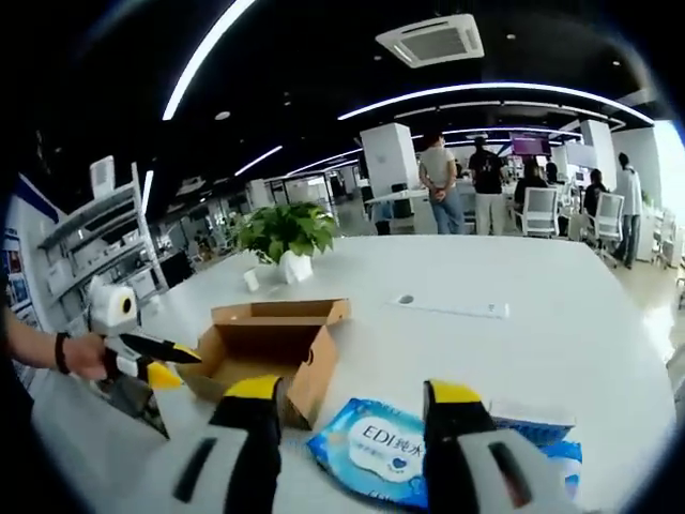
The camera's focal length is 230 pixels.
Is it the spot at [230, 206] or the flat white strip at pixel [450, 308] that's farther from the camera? The spot at [230, 206] is further.
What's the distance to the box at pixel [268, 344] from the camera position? 42 centimetres.
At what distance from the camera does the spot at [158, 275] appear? It's 155 centimetres away.
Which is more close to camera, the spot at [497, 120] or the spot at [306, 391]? The spot at [306, 391] is nearer the lens.
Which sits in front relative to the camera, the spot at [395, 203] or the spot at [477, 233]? The spot at [477, 233] is closest.
